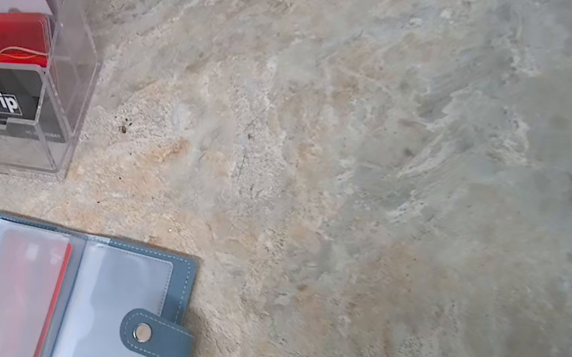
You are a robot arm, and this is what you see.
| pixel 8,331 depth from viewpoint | 23.7 centimetres. |
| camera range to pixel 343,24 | 33.4 centimetres. |
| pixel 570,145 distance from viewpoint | 29.6 centimetres. |
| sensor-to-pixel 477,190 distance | 28.6 centimetres. |
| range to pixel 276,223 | 27.9 centimetres. |
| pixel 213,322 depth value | 25.5 centimetres. |
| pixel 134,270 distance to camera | 25.9 centimetres. |
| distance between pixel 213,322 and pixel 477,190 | 15.5 centimetres. |
